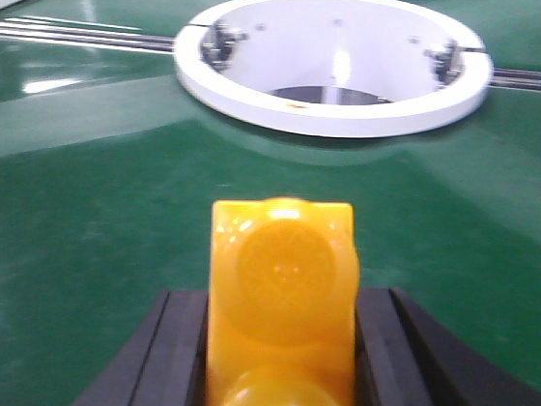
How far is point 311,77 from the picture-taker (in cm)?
129.2

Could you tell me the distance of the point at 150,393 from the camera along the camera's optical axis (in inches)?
3.46

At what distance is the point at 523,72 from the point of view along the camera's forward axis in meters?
0.920

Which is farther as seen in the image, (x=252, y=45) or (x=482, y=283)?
(x=252, y=45)

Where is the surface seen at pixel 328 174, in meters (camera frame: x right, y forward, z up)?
(0.078, 0.635, 0.038)

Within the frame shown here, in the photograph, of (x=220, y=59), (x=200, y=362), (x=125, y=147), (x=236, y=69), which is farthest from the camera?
(x=236, y=69)

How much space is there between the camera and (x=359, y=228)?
0.550m

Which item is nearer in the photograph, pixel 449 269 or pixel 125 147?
pixel 449 269

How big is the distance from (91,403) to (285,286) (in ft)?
0.138

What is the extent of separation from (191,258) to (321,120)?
0.294 metres

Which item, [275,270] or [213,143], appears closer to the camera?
[275,270]

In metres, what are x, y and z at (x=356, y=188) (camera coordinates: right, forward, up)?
(0.111, 0.611, 0.018)

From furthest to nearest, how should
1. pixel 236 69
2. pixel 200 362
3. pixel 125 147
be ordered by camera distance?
pixel 236 69 → pixel 125 147 → pixel 200 362

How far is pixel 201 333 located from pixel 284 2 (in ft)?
3.850

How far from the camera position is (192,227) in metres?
0.547

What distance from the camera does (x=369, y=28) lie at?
117.7 cm

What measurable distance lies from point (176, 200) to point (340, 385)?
1.631 ft

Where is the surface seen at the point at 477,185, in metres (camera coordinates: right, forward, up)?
(0.270, 0.622, 0.023)

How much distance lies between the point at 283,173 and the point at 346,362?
53.4cm

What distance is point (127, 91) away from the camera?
81.8 cm

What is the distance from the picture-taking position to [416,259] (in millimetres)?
513

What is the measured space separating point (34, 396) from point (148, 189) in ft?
0.906

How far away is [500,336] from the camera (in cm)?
43.6
